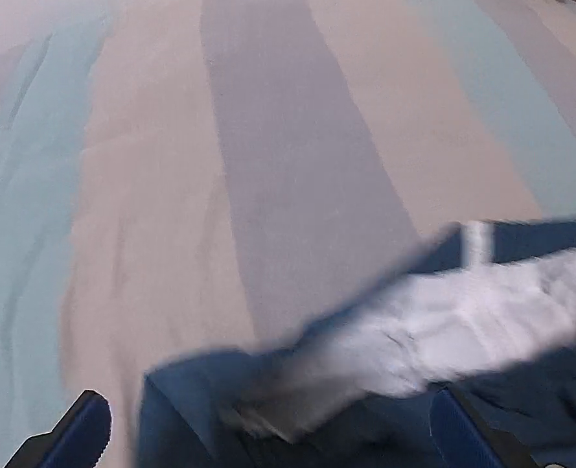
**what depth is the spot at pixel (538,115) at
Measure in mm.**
About 386 mm

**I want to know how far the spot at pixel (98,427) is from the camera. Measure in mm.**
About 88 mm

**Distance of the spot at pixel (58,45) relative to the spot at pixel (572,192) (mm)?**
About 663 mm

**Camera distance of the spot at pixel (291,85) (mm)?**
About 388 mm

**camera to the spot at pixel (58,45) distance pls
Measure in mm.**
About 466 mm

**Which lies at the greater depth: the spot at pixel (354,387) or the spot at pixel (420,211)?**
The spot at pixel (420,211)

